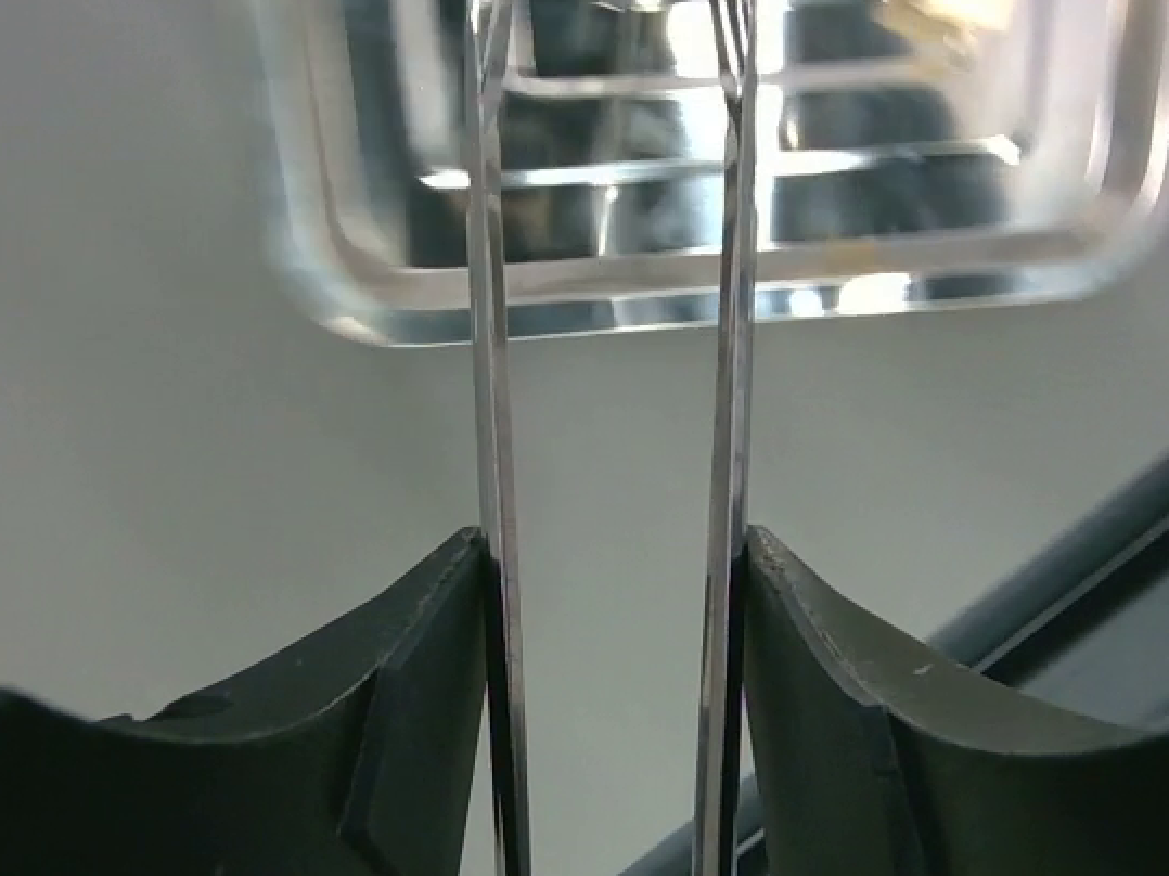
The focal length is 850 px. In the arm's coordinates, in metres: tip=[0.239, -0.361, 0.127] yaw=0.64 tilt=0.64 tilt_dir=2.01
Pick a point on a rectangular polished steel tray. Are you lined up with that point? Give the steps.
Rectangular polished steel tray: at (927, 178)
Spot straight below the gripper: (565, 418)
Gap right in the image: about 0.106 m
Gap up in the image: about 0.068 m
Image right, in the arm's axes = (cos(yaw), sin(yaw)) = (cos(0.64), sin(0.64)) = (0.802, 0.597)
Image up, in the arm's axes = (-sin(yaw), cos(yaw)) = (-0.597, 0.802)
Move = gap right * image right + gap up * image up = 0.106 * (0.802, 0.597) + 0.068 * (-0.597, 0.802) = (0.044, 0.118) m
Target = tip + move = (0.239, -0.361) + (0.044, 0.118) = (0.283, -0.243) m
Length of the move = sqrt(0.044^2 + 0.118^2) = 0.126 m
Lined up (within 0.02 m)? 0.126 >= 0.02, so no
